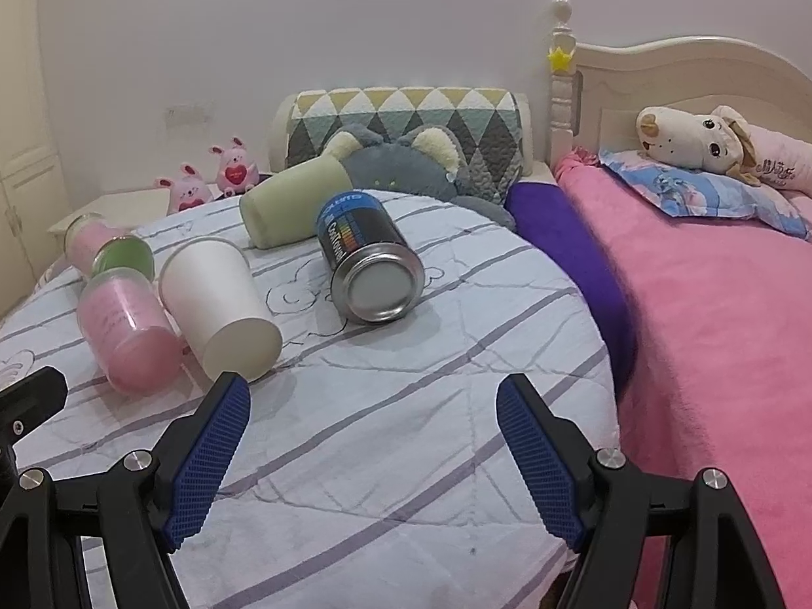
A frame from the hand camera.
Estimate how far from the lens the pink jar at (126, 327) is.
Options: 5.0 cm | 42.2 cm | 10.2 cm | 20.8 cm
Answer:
20.8 cm
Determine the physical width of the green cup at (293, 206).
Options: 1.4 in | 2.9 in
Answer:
2.9 in
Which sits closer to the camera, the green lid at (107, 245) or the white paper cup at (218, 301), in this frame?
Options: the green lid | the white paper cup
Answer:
the white paper cup
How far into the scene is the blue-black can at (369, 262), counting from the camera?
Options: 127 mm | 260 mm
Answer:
260 mm
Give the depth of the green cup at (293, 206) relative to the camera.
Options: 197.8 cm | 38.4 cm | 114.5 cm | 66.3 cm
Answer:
38.4 cm
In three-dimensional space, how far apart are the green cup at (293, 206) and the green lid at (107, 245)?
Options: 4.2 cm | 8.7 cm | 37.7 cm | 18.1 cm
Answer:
18.1 cm
